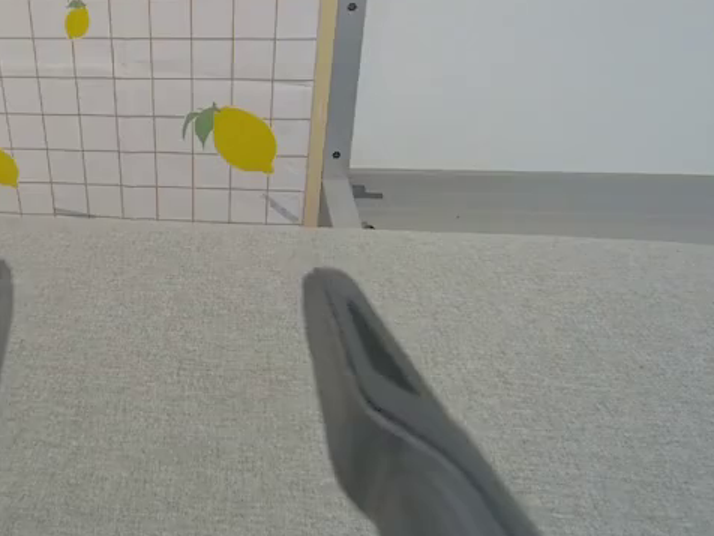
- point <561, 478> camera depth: 12 in.
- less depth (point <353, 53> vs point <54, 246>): Point <54, 246>.
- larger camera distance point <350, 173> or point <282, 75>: Point <350, 173>.
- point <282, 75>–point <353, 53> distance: 7 in.
